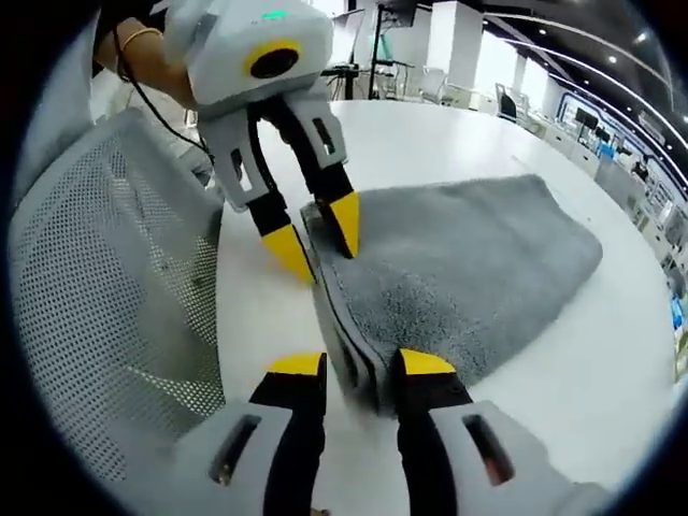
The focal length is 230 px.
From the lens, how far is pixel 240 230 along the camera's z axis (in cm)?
19.2

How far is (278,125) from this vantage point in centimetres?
13.1

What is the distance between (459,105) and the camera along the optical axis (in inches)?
124.38

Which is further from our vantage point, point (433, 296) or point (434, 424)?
point (433, 296)

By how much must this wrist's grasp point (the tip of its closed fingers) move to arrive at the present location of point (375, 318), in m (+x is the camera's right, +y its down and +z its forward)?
(0.001, -0.015, 0.005)

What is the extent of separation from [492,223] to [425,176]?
110mm

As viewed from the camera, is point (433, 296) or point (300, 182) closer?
point (433, 296)

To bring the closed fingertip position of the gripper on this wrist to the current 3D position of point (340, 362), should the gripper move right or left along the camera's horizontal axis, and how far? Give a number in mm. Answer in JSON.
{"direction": "left", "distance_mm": 20}

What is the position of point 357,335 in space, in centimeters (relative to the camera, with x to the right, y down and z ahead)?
(0.1, 4.8, 12.4)

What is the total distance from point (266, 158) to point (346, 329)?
275 mm

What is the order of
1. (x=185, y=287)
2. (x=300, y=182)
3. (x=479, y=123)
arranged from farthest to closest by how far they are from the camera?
(x=479, y=123) > (x=300, y=182) > (x=185, y=287)

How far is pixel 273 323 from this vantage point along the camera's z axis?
0.14m

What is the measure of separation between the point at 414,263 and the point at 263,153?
0.28m

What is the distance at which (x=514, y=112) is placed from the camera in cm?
169.8

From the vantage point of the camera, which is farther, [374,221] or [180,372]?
[374,221]

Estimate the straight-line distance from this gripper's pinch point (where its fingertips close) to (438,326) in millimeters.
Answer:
41

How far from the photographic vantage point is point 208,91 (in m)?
0.07

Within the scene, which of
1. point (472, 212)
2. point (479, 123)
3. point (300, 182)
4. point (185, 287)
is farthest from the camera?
point (479, 123)

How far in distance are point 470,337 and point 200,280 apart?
0.663 ft

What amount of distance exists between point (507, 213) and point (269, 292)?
0.24 meters

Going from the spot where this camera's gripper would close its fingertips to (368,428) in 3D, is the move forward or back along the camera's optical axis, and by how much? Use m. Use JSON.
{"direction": "back", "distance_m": 0.031}

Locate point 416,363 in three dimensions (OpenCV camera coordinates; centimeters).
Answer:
(2.6, 4.7, 8.5)

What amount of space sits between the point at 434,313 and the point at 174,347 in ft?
0.57

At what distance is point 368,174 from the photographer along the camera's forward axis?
264 millimetres

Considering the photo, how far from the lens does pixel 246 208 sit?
126 mm

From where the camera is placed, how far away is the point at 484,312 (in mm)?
134

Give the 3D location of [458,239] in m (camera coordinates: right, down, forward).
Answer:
(0.087, -0.010, 0.180)
